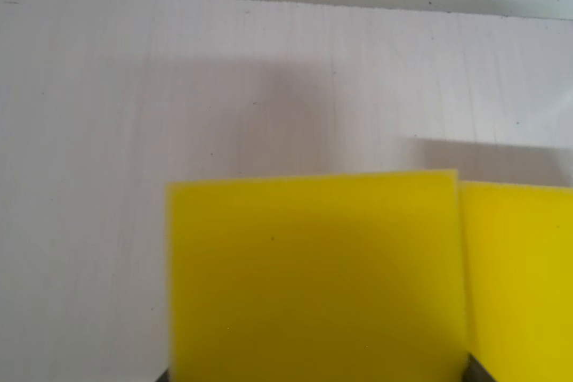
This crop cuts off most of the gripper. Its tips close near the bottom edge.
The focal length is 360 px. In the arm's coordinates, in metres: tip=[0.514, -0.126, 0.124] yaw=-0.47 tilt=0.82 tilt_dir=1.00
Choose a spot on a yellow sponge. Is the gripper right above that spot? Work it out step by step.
Yellow sponge: at (314, 278)
Spot straight below the gripper: (322, 379)
Gap right in the picture ≈ -0.004 m
Gap up in the picture ≈ 0.021 m
Picture right, in the arm's axes = (cos(yaw), sin(yaw)) = (cos(-0.47), sin(-0.47)) = (0.892, -0.453)
Picture up, in the arm's axes = (-sin(yaw), cos(yaw)) = (0.453, 0.892)
Move = gap right × picture right + gap up × picture up = -0.004 × (0.892, -0.453) + 0.021 × (0.453, 0.892) = (0.006, 0.021) m
Target = tip + move = (0.514, -0.126) + (0.006, 0.021) = (0.520, -0.105) m
Distance to move = √(0.006² + 0.021²) = 0.022 m
Lined up (within 0.02 m)? 0.022 ≥ 0.02, so no
